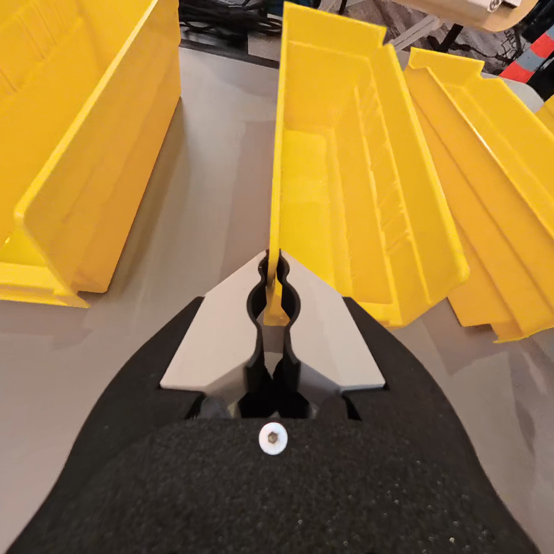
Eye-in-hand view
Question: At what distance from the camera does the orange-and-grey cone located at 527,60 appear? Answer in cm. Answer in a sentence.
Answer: The distance between the lens and the orange-and-grey cone located at 527,60 is 123.2 cm.

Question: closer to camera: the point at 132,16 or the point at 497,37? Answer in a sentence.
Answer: Between the point at 132,16 and the point at 497,37, the one closer to the camera is the point at 132,16.

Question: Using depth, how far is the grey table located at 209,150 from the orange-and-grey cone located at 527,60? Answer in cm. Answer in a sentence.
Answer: The segment joining the grey table located at 209,150 and the orange-and-grey cone located at 527,60 has a length of 198.2 cm.

